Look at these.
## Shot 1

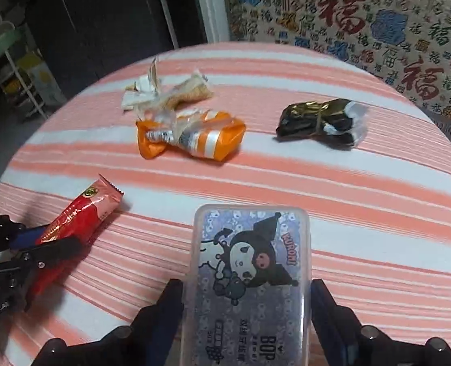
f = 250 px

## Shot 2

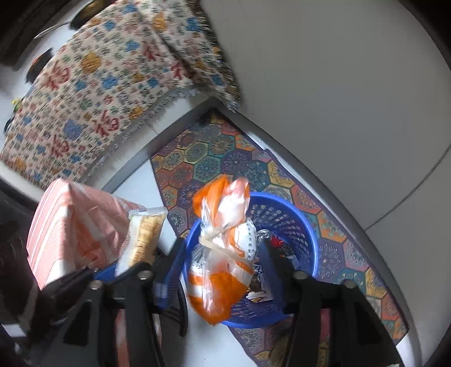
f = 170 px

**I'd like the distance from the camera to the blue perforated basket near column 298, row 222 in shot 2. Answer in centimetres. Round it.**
About 28 centimetres.

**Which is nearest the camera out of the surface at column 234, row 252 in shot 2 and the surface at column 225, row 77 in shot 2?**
The surface at column 234, row 252 in shot 2 is closest.

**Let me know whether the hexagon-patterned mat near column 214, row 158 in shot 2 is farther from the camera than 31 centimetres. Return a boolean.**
True

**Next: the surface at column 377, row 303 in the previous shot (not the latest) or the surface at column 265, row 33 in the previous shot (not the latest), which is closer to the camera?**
Pretty sure it's the surface at column 377, row 303 in the previous shot (not the latest).

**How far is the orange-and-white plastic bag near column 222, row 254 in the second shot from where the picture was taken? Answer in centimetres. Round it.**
Roughly 10 centimetres.

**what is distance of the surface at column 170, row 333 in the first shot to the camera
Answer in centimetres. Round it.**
About 8 centimetres from the camera.

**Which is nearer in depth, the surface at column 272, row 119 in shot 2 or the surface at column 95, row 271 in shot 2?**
The surface at column 95, row 271 in shot 2 is in front.

